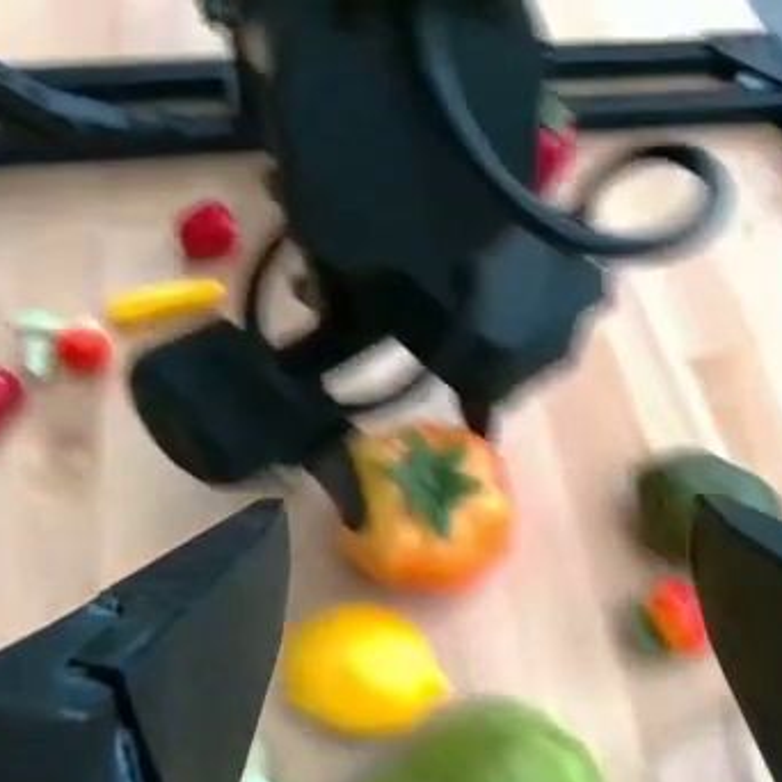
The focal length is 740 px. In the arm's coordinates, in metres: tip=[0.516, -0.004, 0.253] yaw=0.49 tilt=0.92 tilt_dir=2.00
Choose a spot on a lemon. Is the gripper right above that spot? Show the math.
Lemon: at (369, 684)
Spot straight below the gripper: (397, 753)
Gap right in the image: about -0.012 m
Gap up in the image: about 0.022 m
Image right, in the arm's axes = (cos(yaw), sin(yaw)) = (cos(0.49), sin(0.49)) = (0.882, 0.471)
Image up, in the arm's axes = (-sin(yaw), cos(yaw)) = (-0.471, 0.882)
Move = gap right * image right + gap up * image up = -0.012 * (0.882, 0.471) + 0.022 * (-0.471, 0.882) = (-0.021, 0.014) m
Goal = tip + move = (0.516, -0.004) + (-0.021, 0.014) = (0.495, 0.010) m
Length of the move = sqrt((-0.021)^2 + 0.014^2) = 0.025 m
Lined up (within 0.02 m)? 0.025 >= 0.02, so no
